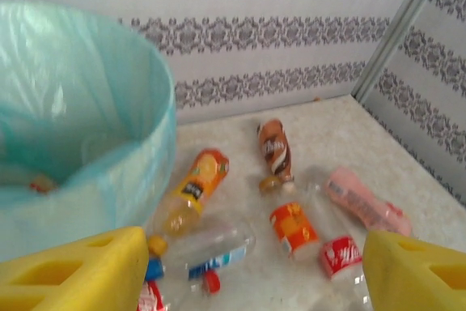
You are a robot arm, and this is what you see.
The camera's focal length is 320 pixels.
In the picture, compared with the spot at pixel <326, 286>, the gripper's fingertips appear higher.
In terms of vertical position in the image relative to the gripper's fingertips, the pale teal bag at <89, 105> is further up.
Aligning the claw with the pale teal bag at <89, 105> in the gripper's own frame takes 20.5 cm to the left and 7.4 cm down.
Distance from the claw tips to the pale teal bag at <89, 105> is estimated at 36.5 cm.
